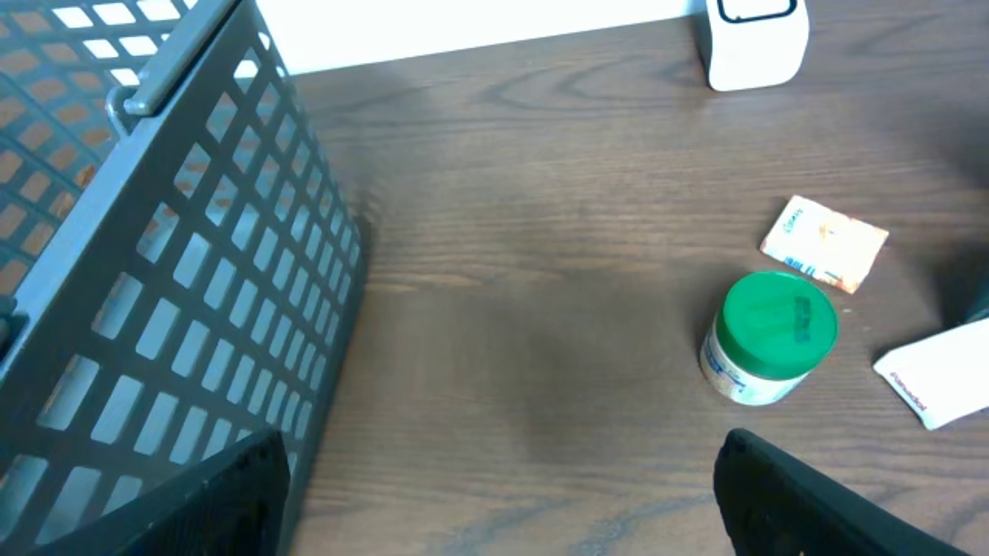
Tell me whether the jaws would still fall short of the green-lidded jar at 770,339 once pushed 7.8 centimetres along their axis. True or false? -> True
Please estimate the fingertips' distance from the long white package at 935,371. (in cm) -> 38.4 centimetres
Should you shift left or right to be lined up with the green-lidded jar at 770,339? -> Right
